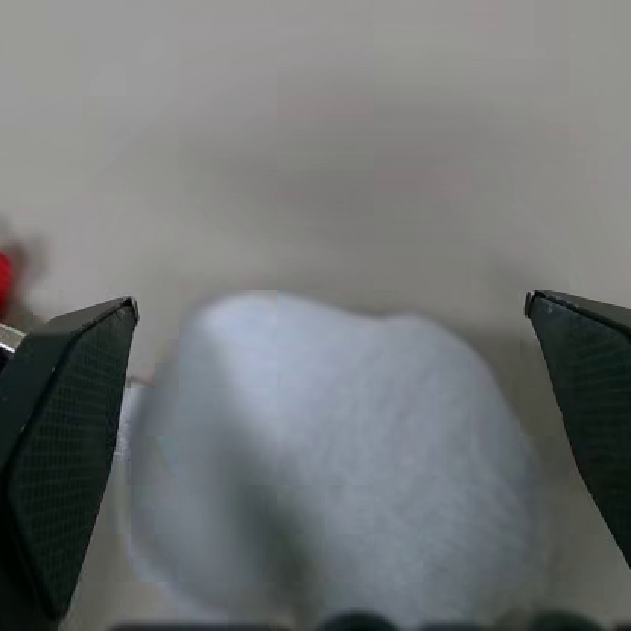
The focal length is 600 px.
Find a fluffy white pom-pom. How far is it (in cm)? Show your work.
Position in the image: (330, 455)
Opposite edges: (126, 457), (535, 463)
Size in pixels = sqrt((535 - 126)^2 + (463 - 457)^2) = 409 px
Real size ≈ 6.6 cm
Distance = focal length * real size / size in pixels = 600 * 6.6 / 409 = 9.7 cm
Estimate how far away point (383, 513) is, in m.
0.085
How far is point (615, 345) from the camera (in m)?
0.079
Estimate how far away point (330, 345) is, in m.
0.099
